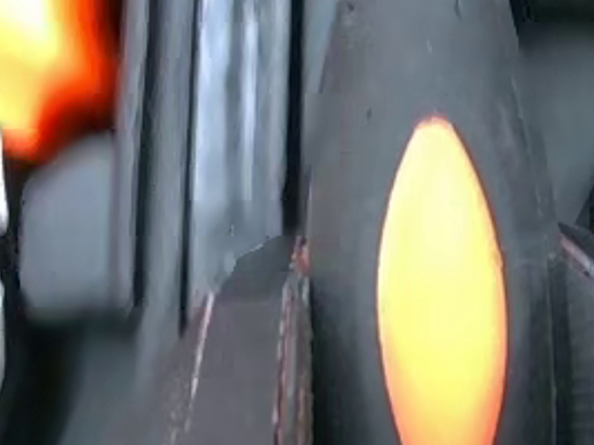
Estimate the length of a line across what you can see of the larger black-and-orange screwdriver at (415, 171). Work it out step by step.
Real size ≈ 2.2 cm
Edge pixels: (313, 174), (546, 168)
Size in the image = √((546 - 313)² + (174 - 168)²) = 233 px
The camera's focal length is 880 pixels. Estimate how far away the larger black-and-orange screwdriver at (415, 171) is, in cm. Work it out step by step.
Distance = focal length · real size / size in the image = 880 · 2.2 / 233 = 8.3 cm
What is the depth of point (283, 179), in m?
0.11
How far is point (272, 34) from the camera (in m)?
0.11
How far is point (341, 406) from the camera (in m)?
0.08
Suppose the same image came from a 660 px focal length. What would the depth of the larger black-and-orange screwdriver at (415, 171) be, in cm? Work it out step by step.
Distance = focal length · real size / size in the image = 660 · 2.2 / 233 = 6.2 cm
